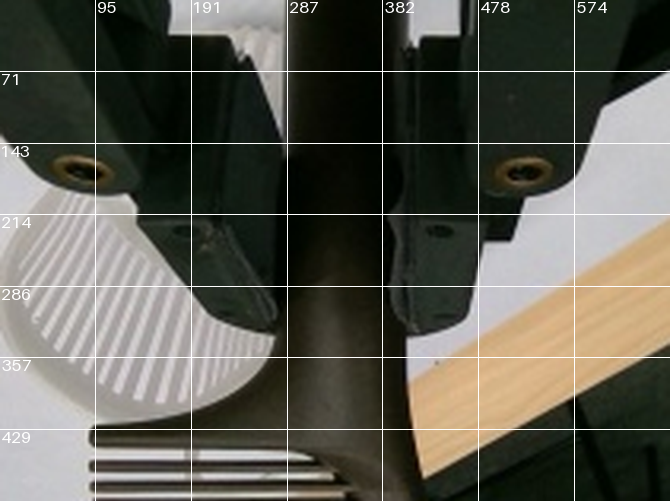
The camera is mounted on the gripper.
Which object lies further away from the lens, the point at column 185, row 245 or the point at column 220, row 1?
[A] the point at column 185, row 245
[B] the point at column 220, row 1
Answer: [B]
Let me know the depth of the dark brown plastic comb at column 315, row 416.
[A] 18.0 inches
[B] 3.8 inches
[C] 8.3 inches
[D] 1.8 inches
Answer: [B]
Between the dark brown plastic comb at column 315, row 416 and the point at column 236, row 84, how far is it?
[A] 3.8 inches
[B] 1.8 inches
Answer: [B]
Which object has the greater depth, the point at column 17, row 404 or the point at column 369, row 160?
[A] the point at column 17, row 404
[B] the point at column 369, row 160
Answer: [A]
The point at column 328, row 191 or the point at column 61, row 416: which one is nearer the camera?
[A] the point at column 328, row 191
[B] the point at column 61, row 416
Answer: [A]
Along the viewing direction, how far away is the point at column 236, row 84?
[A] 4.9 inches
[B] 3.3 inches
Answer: [B]
